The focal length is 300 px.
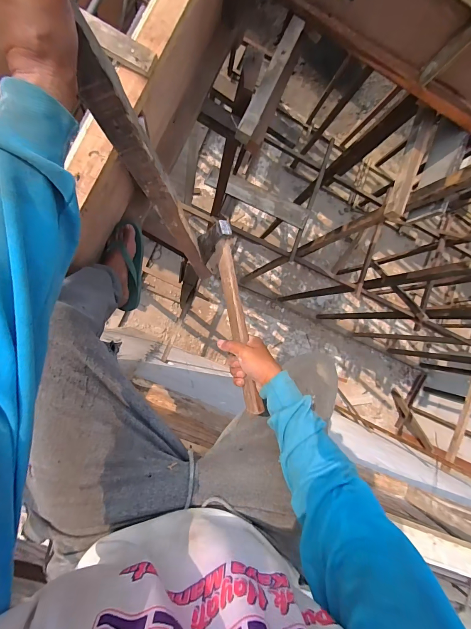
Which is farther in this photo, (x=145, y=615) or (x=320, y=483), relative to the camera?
(x=320, y=483)

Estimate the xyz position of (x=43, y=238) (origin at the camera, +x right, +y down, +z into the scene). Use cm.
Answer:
(-15.8, -6.3, 24.9)

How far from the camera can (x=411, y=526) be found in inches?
26.12

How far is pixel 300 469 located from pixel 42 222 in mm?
418

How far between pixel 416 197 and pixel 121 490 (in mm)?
1219

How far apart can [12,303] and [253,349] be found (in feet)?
1.100

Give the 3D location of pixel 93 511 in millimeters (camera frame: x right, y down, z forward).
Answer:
(-192, 266, 408)

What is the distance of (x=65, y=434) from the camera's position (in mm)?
403

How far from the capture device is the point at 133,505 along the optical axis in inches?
16.49

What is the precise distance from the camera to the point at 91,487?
40.8 centimetres

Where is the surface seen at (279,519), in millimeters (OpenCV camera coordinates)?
(68, 316, 467)

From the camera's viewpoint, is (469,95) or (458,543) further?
(469,95)

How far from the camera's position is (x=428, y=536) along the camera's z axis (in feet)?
2.171

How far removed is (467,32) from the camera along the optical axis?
0.835m

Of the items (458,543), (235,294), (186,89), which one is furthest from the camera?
(186,89)

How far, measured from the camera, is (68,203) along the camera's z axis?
0.265 m

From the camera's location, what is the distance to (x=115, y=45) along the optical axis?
0.533 m

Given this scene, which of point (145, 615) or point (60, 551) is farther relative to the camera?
point (60, 551)

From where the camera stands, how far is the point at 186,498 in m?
0.432

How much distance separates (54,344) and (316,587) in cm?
44.6

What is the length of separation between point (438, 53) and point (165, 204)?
1054 mm

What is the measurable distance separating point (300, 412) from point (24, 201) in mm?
401

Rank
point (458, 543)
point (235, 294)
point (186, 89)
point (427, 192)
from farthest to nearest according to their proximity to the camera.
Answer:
point (427, 192)
point (186, 89)
point (458, 543)
point (235, 294)
